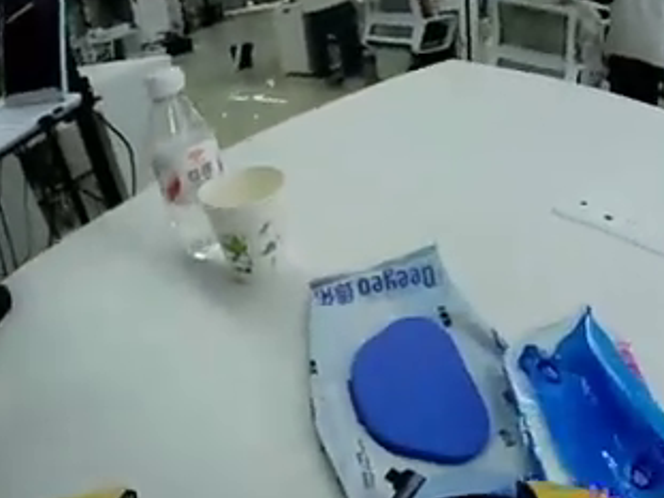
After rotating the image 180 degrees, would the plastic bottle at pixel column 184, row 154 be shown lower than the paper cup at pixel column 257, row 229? yes
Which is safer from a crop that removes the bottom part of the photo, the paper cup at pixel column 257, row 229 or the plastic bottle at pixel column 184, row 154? the plastic bottle
